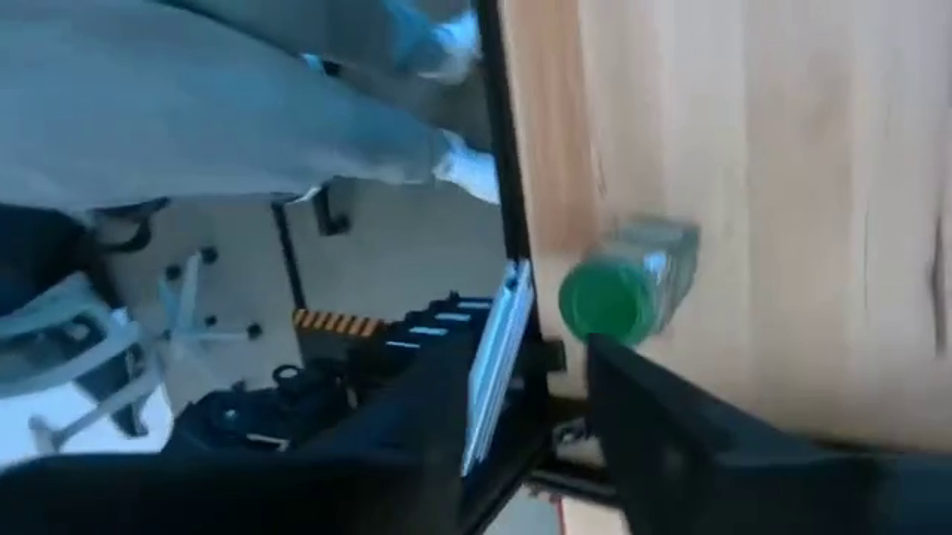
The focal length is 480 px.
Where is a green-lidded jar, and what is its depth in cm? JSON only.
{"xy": [622, 290], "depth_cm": 21.3}
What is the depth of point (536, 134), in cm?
33.3
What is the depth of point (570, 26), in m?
0.30
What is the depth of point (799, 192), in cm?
25.6
